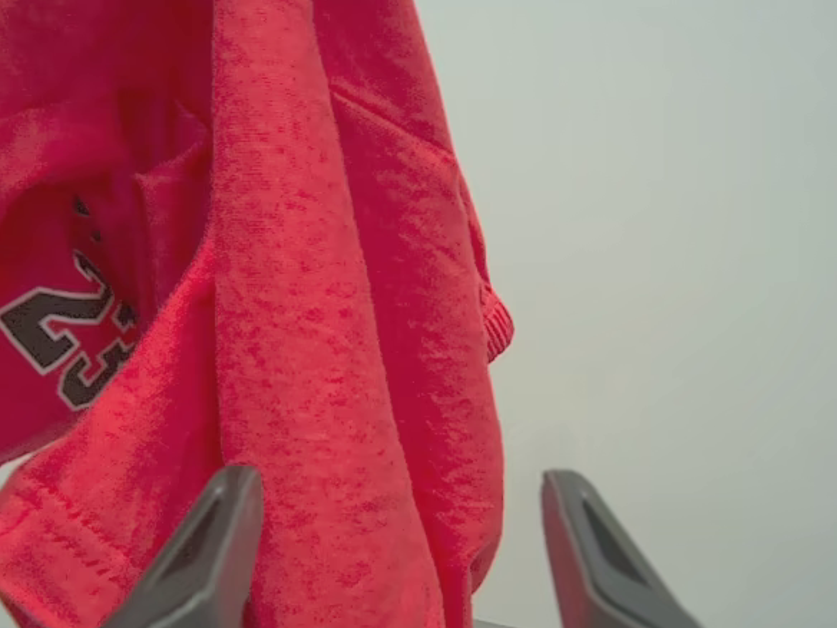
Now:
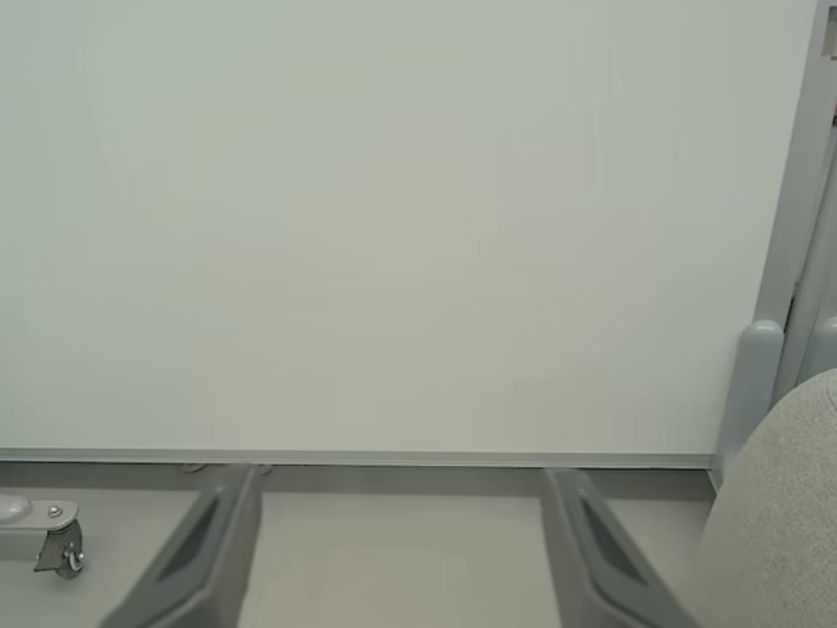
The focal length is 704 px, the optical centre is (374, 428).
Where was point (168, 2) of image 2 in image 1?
hidden
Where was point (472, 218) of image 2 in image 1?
[679, 424]
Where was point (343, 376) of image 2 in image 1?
[517, 552]
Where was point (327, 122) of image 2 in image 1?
[545, 317]
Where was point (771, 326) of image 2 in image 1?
out of view
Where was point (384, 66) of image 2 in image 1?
[611, 274]
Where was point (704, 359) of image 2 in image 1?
out of view
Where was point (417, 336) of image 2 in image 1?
hidden
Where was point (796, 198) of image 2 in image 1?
out of view
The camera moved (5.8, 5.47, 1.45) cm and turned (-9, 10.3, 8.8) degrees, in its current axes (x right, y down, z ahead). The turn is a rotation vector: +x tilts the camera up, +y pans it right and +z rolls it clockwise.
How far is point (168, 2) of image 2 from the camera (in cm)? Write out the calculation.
In image 1: hidden, so can't triangulate
Depth by eye ≈ 58.1 cm
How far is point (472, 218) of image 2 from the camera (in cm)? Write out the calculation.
In image 1: (679, 424)
Lens distortion: small
Without the rotation = (679, 424) rotated by (9, -10.3, -8.8) degrees = (530, 280)
Parallax in y = 280 - 218 = 62 px
Pixels from centre = 280 - 428 = -148 px
Depth = (focal length × move down - pixels from centre × move ahead) / parallax = (704 × 5.47 - (-148) × 1.45) / 62 = (3850.88 - (-214.6)) / 62 = 4065.48 / 62 = 65.6 cm
